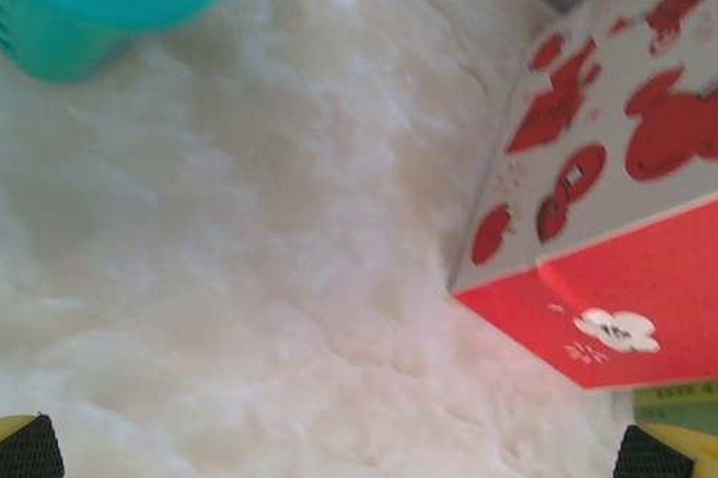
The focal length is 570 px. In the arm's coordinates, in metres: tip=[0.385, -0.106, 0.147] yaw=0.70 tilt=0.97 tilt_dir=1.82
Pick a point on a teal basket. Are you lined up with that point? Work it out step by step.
Teal basket: at (58, 15)
Spot straight below the gripper: (134, 456)
Offset right in the picture ≈ -0.054 m
Offset up in the picture ≈ 0.090 m
Picture right, in the arm's axes = (cos(yaw), sin(yaw)) = (cos(0.70), sin(0.70)) = (0.765, 0.644)
Picture up, in the arm's axes = (-sin(yaw), cos(yaw)) = (-0.644, 0.765)
Move = offset right × picture right + offset up × picture up = -0.054 × (0.765, 0.644) + 0.090 × (-0.644, 0.765) = (-0.099, 0.034) m
Goal = tip + move = (0.385, -0.106) + (-0.099, 0.034) = (0.286, -0.072) m
Length of the move = √((-0.099)² + 0.034²) = 0.105 m
Lined up (within 0.02 m)? 0.105 ≥ 0.02, so no
